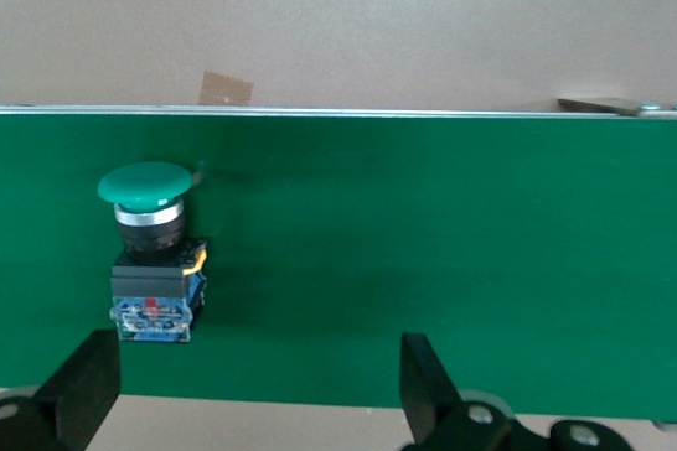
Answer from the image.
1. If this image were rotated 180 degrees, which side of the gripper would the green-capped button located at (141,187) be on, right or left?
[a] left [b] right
b
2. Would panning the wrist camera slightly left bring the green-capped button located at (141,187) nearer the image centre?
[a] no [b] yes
b
